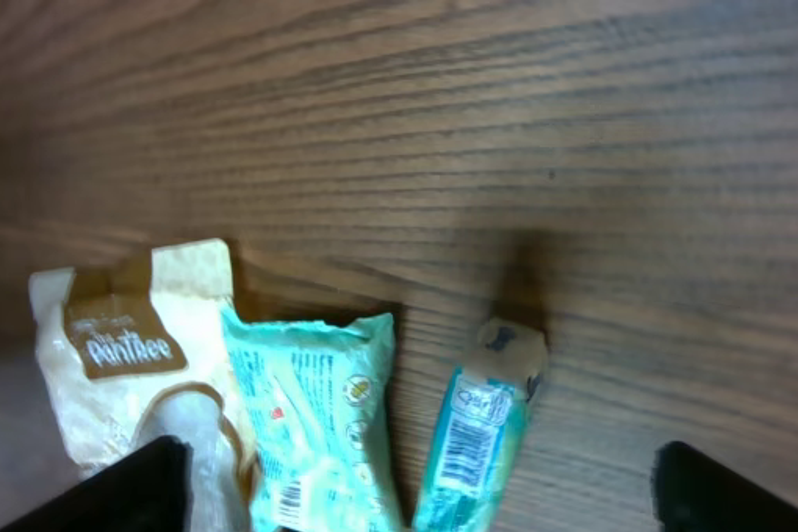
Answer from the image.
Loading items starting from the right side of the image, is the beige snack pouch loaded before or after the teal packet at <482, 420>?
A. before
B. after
B. after
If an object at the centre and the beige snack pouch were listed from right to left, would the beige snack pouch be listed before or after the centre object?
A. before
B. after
B. after
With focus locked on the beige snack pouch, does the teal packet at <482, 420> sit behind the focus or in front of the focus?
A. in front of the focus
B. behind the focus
A. in front of the focus
